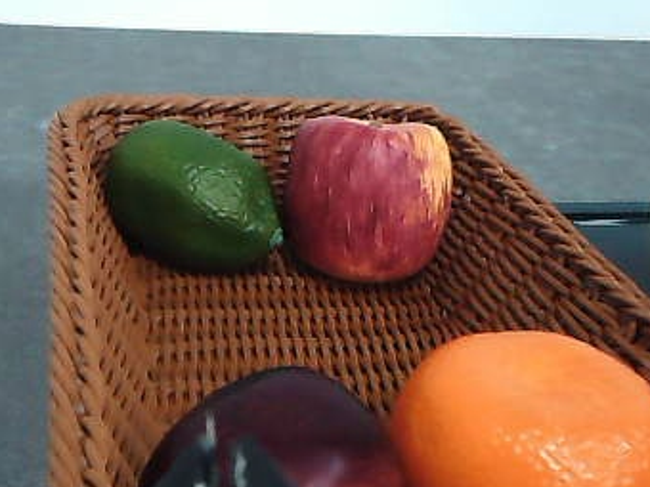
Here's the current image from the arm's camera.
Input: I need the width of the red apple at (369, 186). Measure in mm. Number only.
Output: 68
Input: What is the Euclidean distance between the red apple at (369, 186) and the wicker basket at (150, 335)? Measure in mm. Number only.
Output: 105
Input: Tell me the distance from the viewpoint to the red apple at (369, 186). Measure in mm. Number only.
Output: 342
